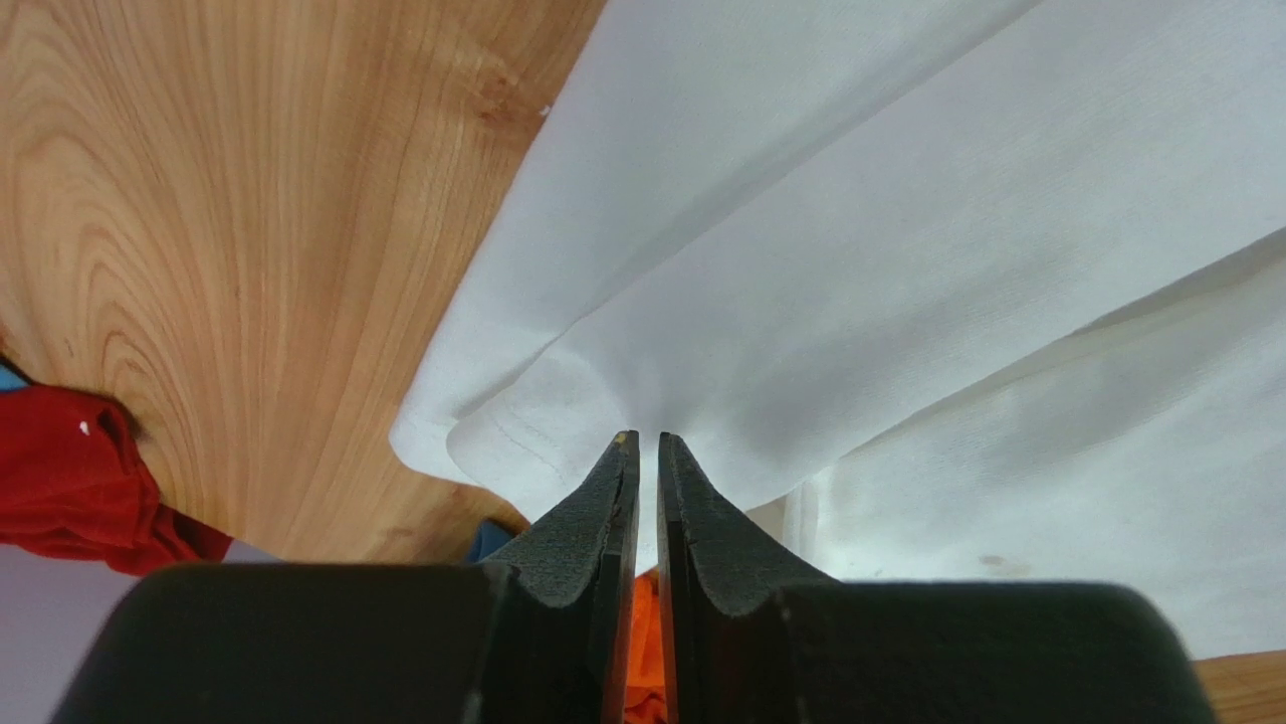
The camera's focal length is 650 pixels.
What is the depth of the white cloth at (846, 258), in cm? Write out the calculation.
Actual size ~ 13.4 cm
Opposite edges: (475, 258), (1219, 258)
Size in pixels = 1219 - 475 = 744 px
Depth = focal length * actual size / size in pixels = 650 * 13.4 / 744 = 11.7 cm
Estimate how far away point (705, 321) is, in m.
0.14
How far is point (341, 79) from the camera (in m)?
0.12
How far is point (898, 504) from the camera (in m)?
0.16
